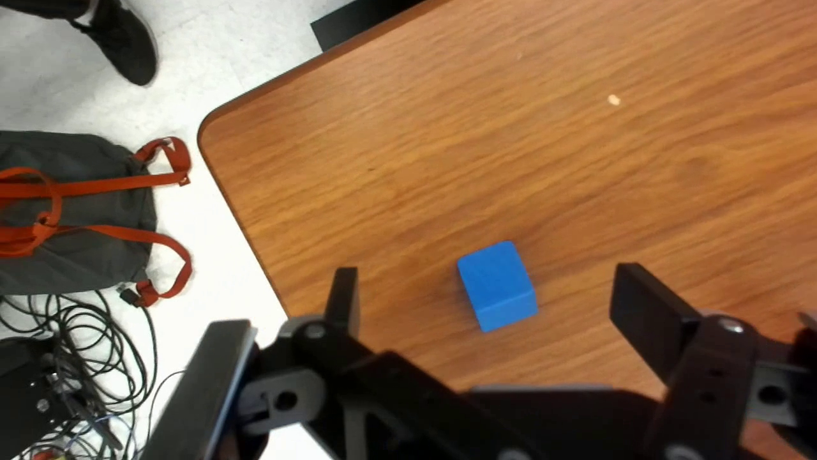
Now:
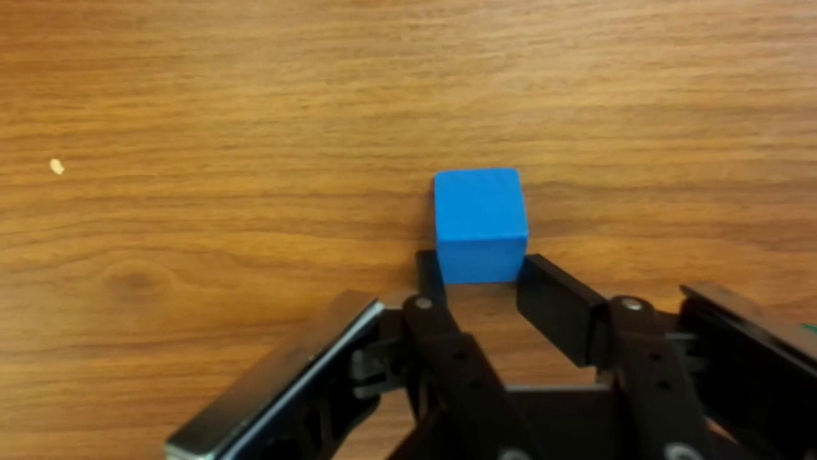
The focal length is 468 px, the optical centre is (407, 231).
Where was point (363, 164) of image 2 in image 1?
out of view
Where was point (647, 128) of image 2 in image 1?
out of view
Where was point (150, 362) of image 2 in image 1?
[720, 223]
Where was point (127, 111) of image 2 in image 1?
[658, 35]
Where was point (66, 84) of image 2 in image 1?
[605, 35]
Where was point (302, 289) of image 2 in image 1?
out of view
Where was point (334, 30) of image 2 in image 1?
out of view
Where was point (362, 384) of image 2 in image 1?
on the gripper
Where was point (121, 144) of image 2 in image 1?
[659, 63]
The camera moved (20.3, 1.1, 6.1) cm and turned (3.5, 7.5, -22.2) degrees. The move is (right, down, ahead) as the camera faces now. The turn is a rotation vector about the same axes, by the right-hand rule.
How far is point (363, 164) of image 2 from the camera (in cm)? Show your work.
In image 1: out of view, so can't triangulate
Depth by eye ≈ 16.9 cm
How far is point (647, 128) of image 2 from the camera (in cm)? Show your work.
In image 1: out of view, so can't triangulate
Depth by eye ≈ 16.8 cm
